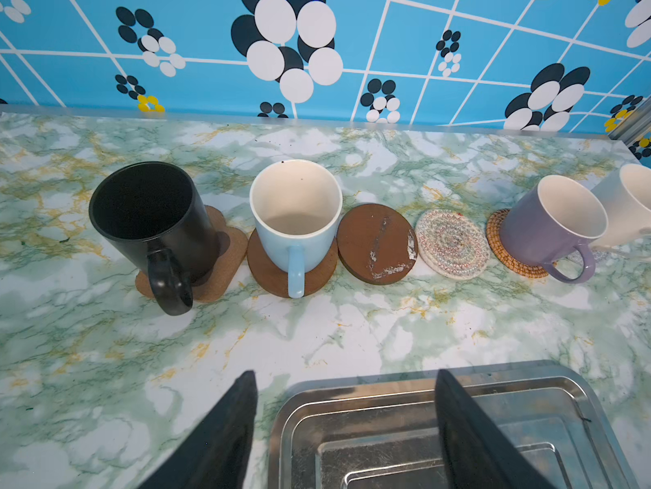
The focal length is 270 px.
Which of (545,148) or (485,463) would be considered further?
(545,148)

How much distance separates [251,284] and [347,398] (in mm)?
155

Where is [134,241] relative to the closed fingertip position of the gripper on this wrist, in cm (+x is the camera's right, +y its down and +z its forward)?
(-15.7, -4.8, 13.2)

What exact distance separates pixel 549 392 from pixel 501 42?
18.68 inches

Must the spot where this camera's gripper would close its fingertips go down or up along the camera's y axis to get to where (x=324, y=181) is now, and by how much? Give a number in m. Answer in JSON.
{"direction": "up", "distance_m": 0.104}

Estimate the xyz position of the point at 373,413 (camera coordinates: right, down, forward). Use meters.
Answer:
(0.049, 0.154, 0.277)

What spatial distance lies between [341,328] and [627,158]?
67.3cm

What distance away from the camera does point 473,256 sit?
14.20 inches

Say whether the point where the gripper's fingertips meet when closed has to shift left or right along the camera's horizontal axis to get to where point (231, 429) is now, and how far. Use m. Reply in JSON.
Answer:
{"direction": "left", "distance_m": 0.032}

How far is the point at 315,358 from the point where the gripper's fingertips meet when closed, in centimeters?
21.1

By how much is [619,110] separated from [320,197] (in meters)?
0.709

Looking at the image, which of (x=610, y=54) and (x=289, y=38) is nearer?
(x=289, y=38)

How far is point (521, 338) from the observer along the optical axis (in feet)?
1.060

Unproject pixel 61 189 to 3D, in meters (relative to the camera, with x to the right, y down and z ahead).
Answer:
(-0.329, -0.066, 0.364)

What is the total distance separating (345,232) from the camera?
1.168ft

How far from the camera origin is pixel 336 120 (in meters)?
0.503

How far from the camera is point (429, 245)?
36.3 cm

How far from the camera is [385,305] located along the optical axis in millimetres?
329

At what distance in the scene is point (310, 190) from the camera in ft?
0.939

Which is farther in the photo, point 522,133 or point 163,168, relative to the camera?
point 522,133

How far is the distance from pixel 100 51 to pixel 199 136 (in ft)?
0.526

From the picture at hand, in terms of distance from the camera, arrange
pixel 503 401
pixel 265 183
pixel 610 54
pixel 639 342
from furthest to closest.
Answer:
pixel 610 54 → pixel 639 342 → pixel 503 401 → pixel 265 183

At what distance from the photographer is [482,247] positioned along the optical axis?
0.368 metres

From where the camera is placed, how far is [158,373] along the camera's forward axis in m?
0.281

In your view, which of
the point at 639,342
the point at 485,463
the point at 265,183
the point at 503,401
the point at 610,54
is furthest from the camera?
the point at 610,54

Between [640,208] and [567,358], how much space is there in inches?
7.41

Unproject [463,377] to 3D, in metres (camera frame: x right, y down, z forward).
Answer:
(0.148, 0.132, 0.290)
